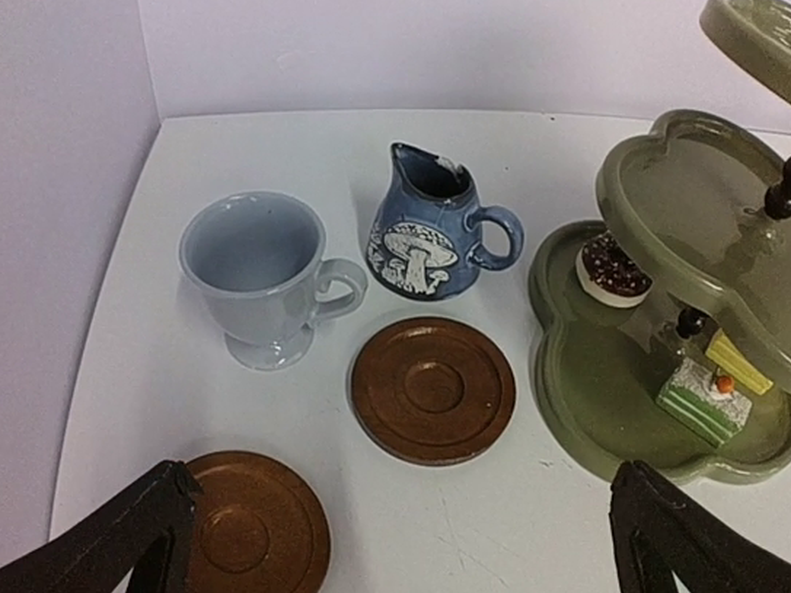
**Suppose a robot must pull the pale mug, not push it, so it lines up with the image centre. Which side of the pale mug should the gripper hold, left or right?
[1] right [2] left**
1

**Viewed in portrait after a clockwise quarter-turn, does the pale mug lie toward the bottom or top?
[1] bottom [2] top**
2

